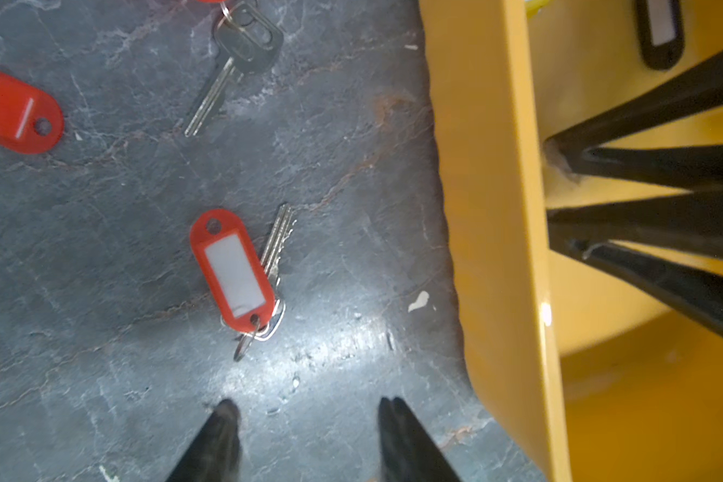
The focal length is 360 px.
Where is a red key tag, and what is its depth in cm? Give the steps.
Pixel: (223, 251)
Endpoints: (206, 212), (258, 328)
Span in pixels = √((258 - 206)² + (328 - 212)²) = 127 px
Physical span ≈ 4.9 cm
Distance from the camera = focal length · physical span / span in pixels = 360 · 4.9 / 127 = 13.9 cm
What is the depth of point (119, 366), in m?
0.143
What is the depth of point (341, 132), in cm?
15.3
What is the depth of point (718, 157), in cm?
12.1
